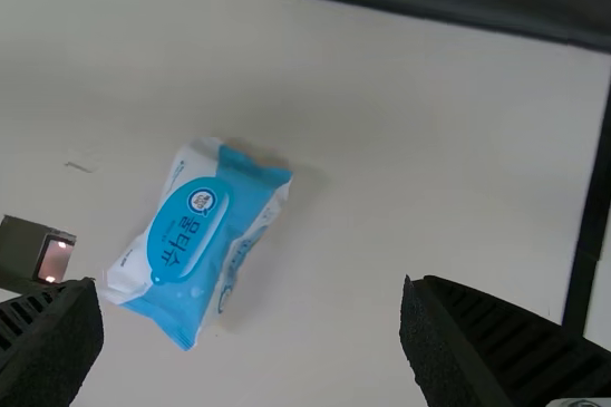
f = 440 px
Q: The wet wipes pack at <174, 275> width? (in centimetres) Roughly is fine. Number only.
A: 7
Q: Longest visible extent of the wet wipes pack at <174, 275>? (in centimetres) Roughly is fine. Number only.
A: 14
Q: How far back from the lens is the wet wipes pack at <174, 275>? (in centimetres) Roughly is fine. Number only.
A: 30
